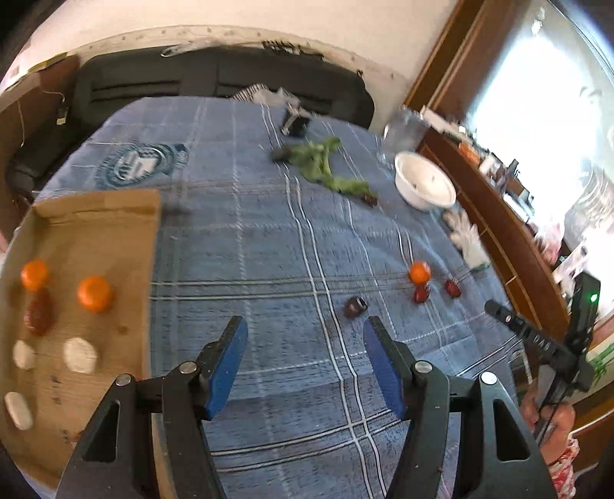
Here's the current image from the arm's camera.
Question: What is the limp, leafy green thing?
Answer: It looks like a bunch of wilted leafy greens.

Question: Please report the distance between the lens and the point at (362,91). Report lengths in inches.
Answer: 41.9 inches.

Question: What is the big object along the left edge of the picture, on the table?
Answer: It is a shallow brown cardboard box or tray with several small items in it.

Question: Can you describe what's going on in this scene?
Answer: A table covered with a patchwork denim cloth holds a few small fruit-like items, some greens and a white bowl, with a shallow brown box of similar items at one side. Black and blue gripper fingers reach in from the bottom, and a hand holds another black device at the right edge. Behind the table is a black padded seat against a pale wall.

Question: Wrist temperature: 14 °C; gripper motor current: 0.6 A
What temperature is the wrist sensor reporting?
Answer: The wrist sensor is reporting 14 °C.

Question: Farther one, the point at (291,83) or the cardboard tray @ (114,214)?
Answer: The point at (291,83).

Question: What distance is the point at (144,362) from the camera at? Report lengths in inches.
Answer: 4.8 inches.

